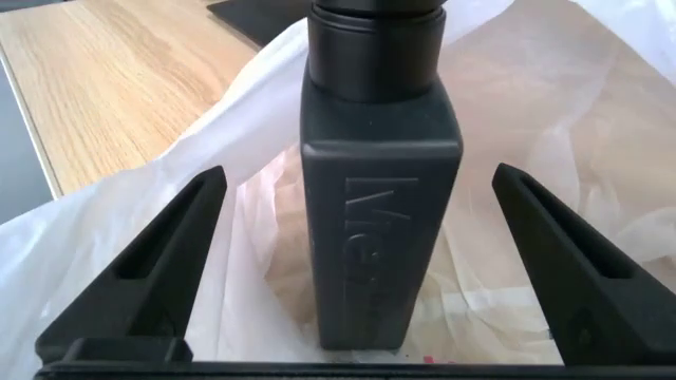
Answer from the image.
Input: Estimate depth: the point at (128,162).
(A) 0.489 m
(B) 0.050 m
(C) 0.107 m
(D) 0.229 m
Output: D
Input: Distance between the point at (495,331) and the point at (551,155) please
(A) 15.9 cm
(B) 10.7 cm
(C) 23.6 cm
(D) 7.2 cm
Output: B
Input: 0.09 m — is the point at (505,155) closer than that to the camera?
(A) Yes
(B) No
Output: B
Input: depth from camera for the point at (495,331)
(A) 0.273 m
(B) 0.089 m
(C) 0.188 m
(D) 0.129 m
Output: D
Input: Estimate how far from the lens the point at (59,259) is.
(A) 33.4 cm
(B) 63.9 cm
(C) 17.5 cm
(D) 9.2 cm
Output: C
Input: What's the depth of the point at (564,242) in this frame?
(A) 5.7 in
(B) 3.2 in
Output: B
